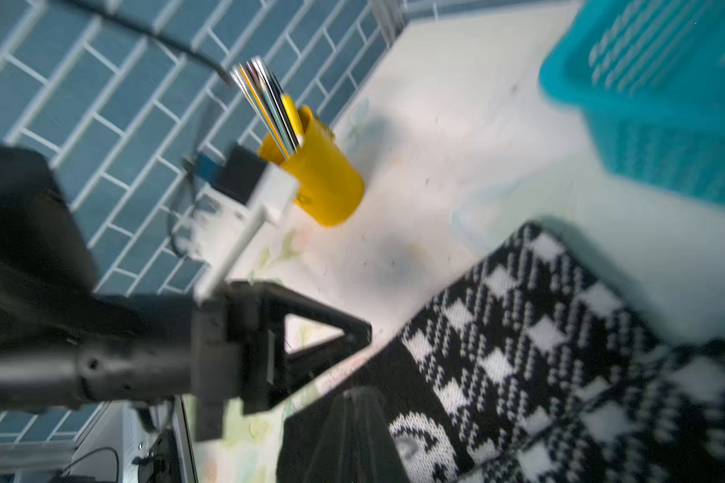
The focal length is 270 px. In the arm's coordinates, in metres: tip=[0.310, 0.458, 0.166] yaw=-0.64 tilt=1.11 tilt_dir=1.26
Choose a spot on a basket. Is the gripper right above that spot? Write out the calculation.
Basket: at (649, 104)
Spot straight below the gripper: (451, 413)
Error right in the image ≈ 0.141 m
Error up in the image ≈ 0.124 m
Image right, in the arm's axes = (cos(yaw), sin(yaw)) = (cos(-0.64), sin(-0.64)) = (0.802, -0.597)
Image up, in the arm's axes = (-sin(yaw), cos(yaw)) = (0.597, 0.802)
Move = error right · image right + error up · image up = 0.141 · (0.802, -0.597) + 0.124 · (0.597, 0.802) = (0.187, 0.015) m
Target = tip + move = (0.310, 0.458) + (0.187, 0.015) = (0.497, 0.473) m
Length of the move = √(0.187² + 0.015²) = 0.188 m
Lined up (within 0.02 m)? 0.188 ≥ 0.02, so no
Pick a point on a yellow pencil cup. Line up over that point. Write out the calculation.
Yellow pencil cup: at (323, 183)
Spot straight below the gripper: (451, 413)
Error right in the image ≈ -0.098 m
Error up in the image ≈ 0.222 m
Image right, in the arm's axes = (cos(yaw), sin(yaw)) = (cos(-0.64), sin(-0.64)) = (0.802, -0.597)
Image up, in the arm's axes = (-sin(yaw), cos(yaw)) = (0.597, 0.802)
Move = error right · image right + error up · image up = -0.098 · (0.802, -0.597) + 0.222 · (0.597, 0.802) = (0.054, 0.237) m
Target = tip + move = (0.310, 0.458) + (0.054, 0.237) = (0.364, 0.695) m
Length of the move = √(0.054² + 0.237²) = 0.243 m
Lined up before moving (within 0.02 m)? 0.243 ≥ 0.02, so no
